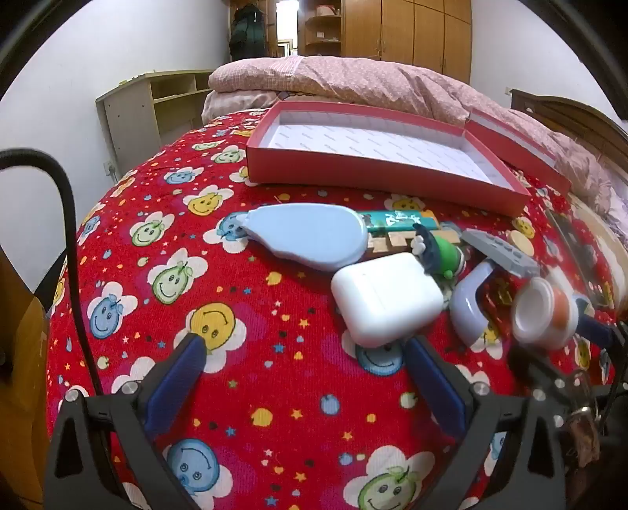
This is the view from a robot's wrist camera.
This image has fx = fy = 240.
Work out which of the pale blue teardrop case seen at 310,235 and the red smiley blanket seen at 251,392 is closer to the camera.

the red smiley blanket

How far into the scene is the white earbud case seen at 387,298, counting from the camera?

10.4 cm

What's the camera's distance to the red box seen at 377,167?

16.3 cm

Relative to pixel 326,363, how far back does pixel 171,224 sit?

5.7 cm

